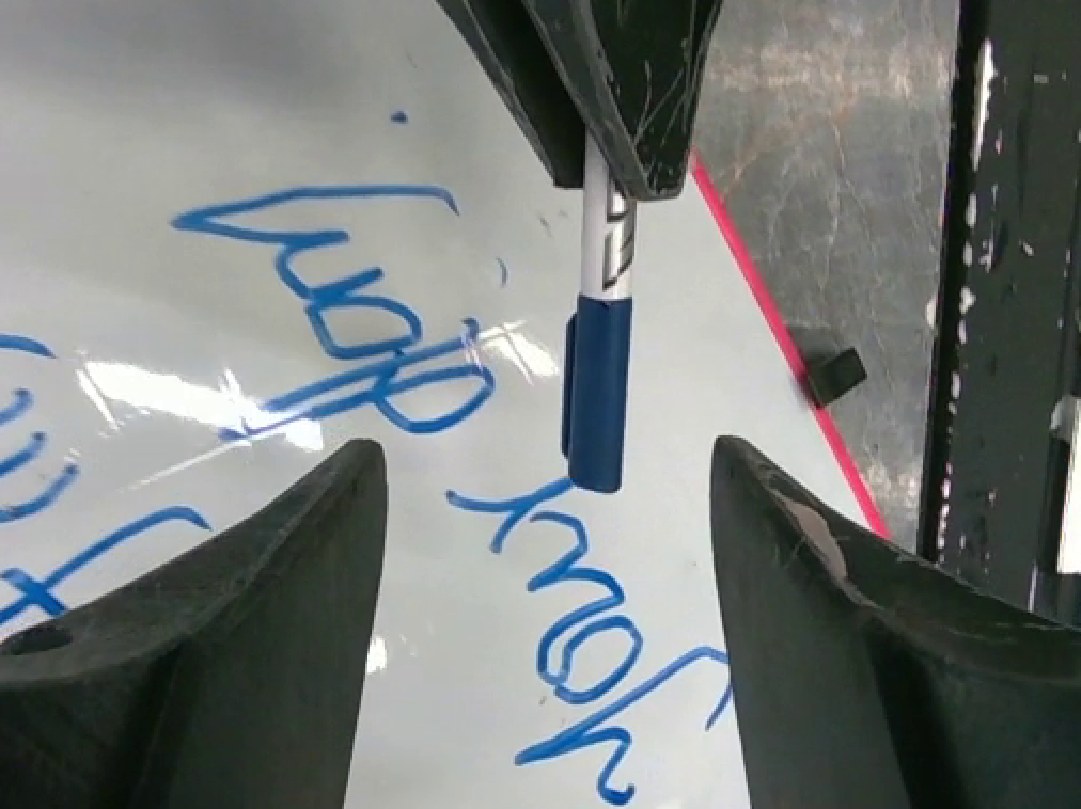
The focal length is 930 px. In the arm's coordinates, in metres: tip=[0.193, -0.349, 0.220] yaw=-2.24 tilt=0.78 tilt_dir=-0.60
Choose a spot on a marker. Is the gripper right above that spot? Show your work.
Marker: pixel (597, 383)
Where the gripper would land: (558, 419)
Offset right in the picture ≈ 0.008 m
Offset up in the picture ≈ 0.008 m
Picture right, in the arm's axes = (cos(yaw), sin(yaw)) = (cos(-2.24), sin(-2.24)) = (-0.620, -0.784)
Picture up, in the arm's axes = (-sin(yaw), cos(yaw)) = (0.784, -0.620)
Move = offset right × picture right + offset up × picture up = 0.008 × (-0.620, -0.784) + 0.008 × (0.784, -0.620) = (0.001, -0.011) m
New position = tip + move = (0.193, -0.349) + (0.001, -0.011) = (0.194, -0.360) m
Length of the move = √(0.001² + (-0.011)²) = 0.011 m
Lined up (within 0.02 m)? 0.011 < 0.02, so yes
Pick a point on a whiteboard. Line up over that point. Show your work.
Whiteboard: pixel (112, 229)
Where the gripper would land: (558, 419)
Offset right in the picture ≈ -0.106 m
Offset up in the picture ≈ 0.039 m
Picture right, in the arm's axes = (cos(yaw), sin(yaw)) = (cos(-2.24), sin(-2.24)) = (-0.620, -0.784)
Picture up, in the arm's axes = (-sin(yaw), cos(yaw)) = (0.784, -0.620)
Move = offset right × picture right + offset up × picture up = -0.106 × (-0.620, -0.784) + 0.039 × (0.784, -0.620) = (0.096, 0.059) m
New position = tip + move = (0.193, -0.349) + (0.096, 0.059) = (0.289, -0.290) m
Length of the move = √(0.096² + 0.059²) = 0.113 m
Lined up before the move (within 0.02 m)? 0.113 ≥ 0.02, so no
